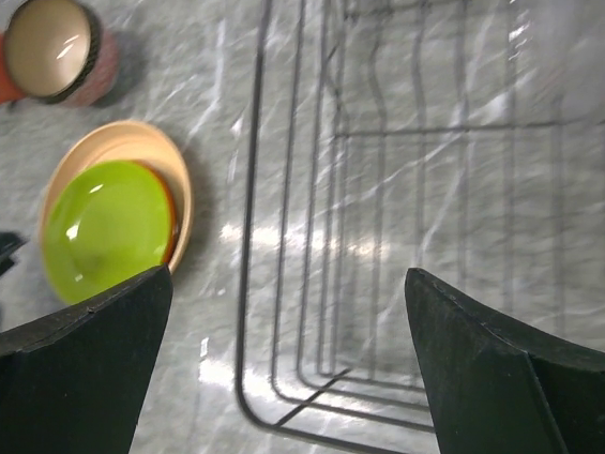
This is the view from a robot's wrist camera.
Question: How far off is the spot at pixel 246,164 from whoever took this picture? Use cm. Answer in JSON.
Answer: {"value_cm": 40.4}

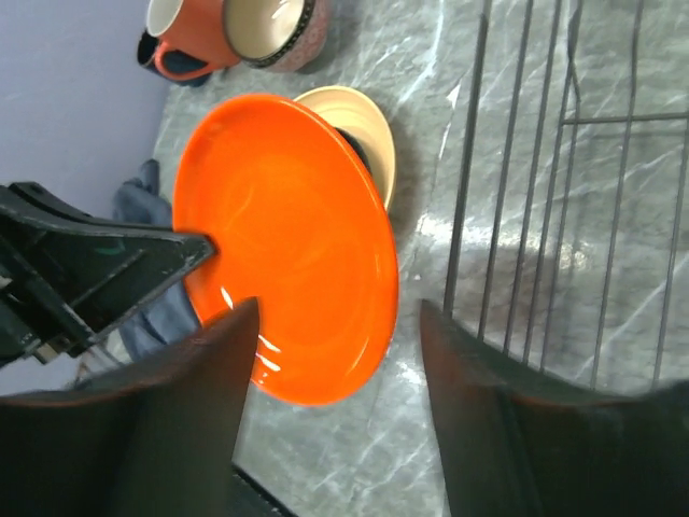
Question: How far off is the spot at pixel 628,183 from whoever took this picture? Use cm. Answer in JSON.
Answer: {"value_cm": 28.0}

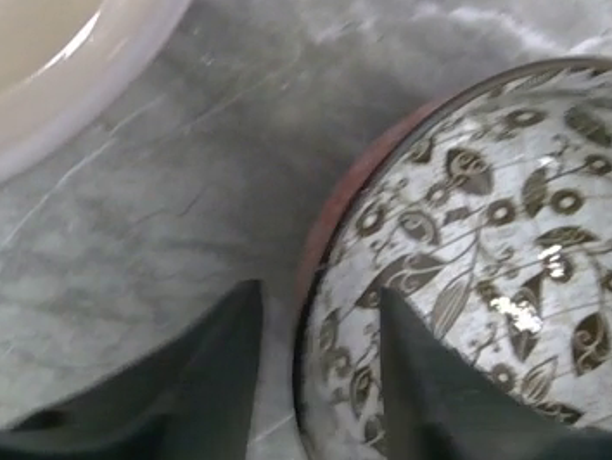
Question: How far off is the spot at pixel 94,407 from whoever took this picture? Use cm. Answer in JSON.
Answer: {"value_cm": 8.2}

